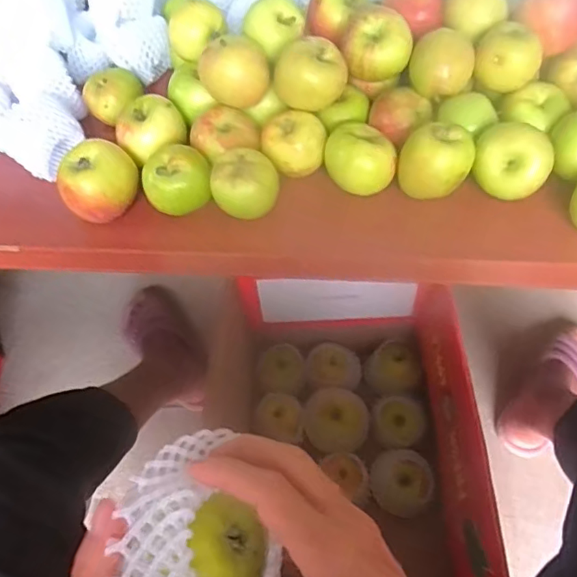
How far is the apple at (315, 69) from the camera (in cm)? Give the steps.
Edges: (310, 35), (311, 112)
Physical span ≈ 7.1 cm
Span in pixels = √((311 - 310)² + (112 - 35)²) = 77 px
Focal length ≈ 540 px
Distance from the camera = focal length · physical span / span in pixels = 540 · 7.1 / 77 = 49.8 cm
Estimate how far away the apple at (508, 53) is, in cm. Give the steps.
Edges: (507, 20), (507, 93)
Physical span ≈ 6.6 cm
Span in pixels = 93 - 20 = 73 px
Distance from the camera = focal length · physical span / span in pixels = 540 · 6.6 / 73 = 48.8 cm
